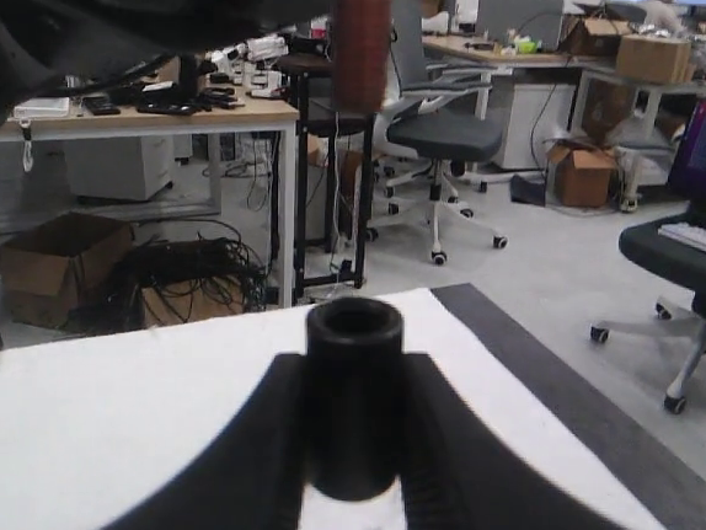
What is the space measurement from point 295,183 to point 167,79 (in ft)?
1.711

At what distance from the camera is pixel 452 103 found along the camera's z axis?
3.451 m

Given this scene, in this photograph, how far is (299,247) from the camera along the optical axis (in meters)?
2.239

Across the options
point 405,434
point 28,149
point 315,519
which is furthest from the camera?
point 28,149

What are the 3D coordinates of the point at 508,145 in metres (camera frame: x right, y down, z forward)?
(0.963, -0.739, 3.686)

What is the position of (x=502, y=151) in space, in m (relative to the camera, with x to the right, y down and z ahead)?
(0.935, -0.708, 3.728)

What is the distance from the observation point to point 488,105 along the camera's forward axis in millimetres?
3741

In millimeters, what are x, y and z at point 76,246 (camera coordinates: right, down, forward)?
(-998, -68, 2184)

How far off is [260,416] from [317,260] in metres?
2.469

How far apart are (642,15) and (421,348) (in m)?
3.806

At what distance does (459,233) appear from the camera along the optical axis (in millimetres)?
2955

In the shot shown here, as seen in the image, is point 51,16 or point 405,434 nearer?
point 405,434

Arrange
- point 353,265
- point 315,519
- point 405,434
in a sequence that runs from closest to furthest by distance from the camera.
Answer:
point 405,434 < point 315,519 < point 353,265

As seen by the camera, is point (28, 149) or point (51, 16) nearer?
point (51, 16)

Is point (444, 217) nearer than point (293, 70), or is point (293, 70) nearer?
point (293, 70)

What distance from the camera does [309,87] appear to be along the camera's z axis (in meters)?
1.989

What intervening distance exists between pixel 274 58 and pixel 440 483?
2013 mm

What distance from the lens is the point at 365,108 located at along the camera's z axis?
0.274ft

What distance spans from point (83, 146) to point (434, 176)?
5.609 feet

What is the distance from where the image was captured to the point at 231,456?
0.081 m

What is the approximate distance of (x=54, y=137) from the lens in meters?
1.549

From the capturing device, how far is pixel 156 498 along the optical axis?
72mm

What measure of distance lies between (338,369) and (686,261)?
1892 mm
